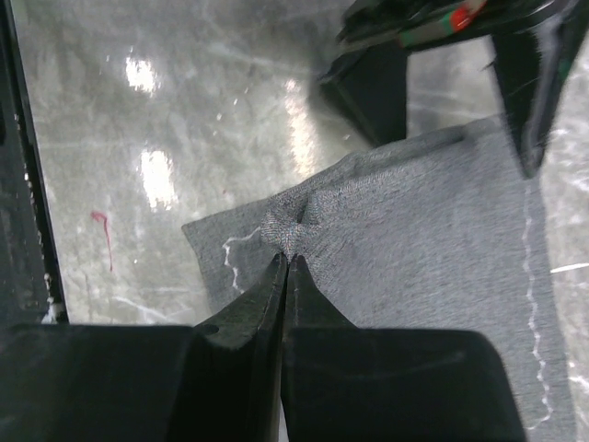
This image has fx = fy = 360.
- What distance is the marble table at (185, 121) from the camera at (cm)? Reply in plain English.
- The marble table at (185, 121) is at a depth of 24.4 centimeters.
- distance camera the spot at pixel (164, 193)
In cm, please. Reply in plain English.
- The spot at pixel (164, 193) has a depth from the camera of 24.3 centimeters.
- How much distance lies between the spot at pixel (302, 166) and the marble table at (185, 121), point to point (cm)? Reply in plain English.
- distance from the spot at pixel (302, 166) to the marble table at (185, 121) is roughly 8.5 centimeters
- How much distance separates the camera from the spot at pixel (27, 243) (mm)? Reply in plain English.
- Looking through the camera, the spot at pixel (27, 243) is about 231 millimeters away.
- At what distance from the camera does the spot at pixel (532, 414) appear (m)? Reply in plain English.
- The spot at pixel (532, 414) has a depth from the camera of 0.286 meters.
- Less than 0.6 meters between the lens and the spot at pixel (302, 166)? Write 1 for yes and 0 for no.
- 1
